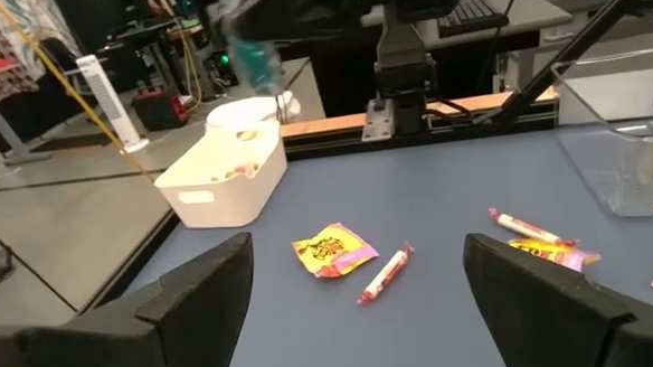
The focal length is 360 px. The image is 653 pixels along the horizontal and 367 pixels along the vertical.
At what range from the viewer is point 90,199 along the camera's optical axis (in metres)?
2.94

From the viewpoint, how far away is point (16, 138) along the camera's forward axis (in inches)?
169.28

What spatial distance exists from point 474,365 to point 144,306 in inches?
11.12

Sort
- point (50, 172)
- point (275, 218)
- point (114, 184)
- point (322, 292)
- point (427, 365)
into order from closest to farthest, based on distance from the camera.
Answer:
point (427, 365), point (322, 292), point (275, 218), point (114, 184), point (50, 172)

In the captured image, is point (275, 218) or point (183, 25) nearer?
point (275, 218)

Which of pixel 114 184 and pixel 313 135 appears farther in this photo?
pixel 114 184

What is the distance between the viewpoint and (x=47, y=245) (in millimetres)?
2446

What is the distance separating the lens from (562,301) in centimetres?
6.7

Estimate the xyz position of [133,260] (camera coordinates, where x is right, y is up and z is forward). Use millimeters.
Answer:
(-259, -103, 483)

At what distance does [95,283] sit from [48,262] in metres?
0.58

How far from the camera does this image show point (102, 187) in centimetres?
308.2

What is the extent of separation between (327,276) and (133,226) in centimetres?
238.1

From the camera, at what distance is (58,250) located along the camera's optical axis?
236.3 centimetres

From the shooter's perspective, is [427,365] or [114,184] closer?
[427,365]

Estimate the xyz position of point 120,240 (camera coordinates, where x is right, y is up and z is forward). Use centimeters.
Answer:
(-130.7, -35.8, 228.2)

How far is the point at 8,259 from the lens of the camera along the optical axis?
2374 millimetres

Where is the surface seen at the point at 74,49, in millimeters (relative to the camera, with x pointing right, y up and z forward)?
(-2652, 1406, 3826)

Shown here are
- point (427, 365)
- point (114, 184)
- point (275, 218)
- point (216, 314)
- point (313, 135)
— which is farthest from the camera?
point (114, 184)

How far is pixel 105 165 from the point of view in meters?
3.58

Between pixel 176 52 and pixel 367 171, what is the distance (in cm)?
400.0

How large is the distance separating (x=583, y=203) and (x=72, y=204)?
11.374 feet

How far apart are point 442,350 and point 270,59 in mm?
255

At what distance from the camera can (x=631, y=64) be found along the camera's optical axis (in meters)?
0.46
